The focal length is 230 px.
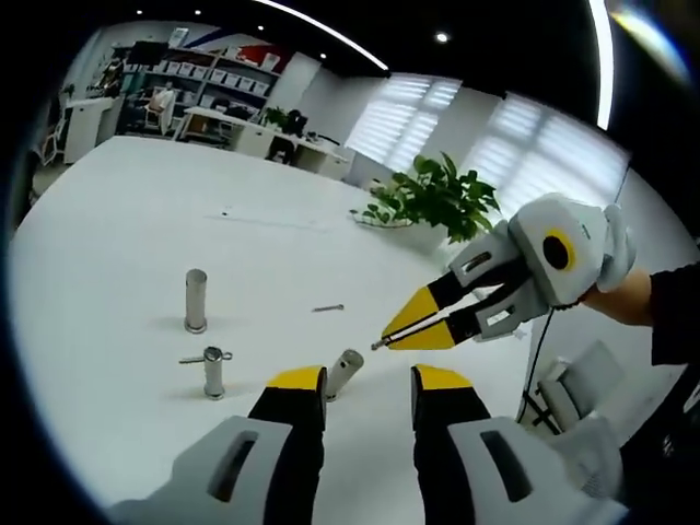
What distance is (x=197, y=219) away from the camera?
313mm

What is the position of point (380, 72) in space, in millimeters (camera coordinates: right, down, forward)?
(327, -3942, 3487)

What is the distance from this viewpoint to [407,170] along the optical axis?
303.5 cm

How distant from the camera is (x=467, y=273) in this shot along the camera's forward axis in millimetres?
156

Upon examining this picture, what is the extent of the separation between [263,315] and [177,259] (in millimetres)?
141

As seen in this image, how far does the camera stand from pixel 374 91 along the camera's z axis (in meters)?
3.641

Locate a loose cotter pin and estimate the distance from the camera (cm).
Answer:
(326, 308), 31.5 cm

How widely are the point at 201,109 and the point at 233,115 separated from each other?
20.80 inches

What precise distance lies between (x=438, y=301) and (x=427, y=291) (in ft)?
0.035

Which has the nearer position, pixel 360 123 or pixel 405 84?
pixel 405 84

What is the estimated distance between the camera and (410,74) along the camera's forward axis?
10.134 feet

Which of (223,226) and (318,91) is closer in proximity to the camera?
(223,226)

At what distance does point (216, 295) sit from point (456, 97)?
3595 mm

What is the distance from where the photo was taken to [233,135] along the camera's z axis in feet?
8.325

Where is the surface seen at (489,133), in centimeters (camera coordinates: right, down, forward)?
(150.7, -159.1, 215.3)

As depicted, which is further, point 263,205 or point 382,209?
point 382,209

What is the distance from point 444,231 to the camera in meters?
0.753

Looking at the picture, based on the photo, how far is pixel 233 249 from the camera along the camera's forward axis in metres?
0.309
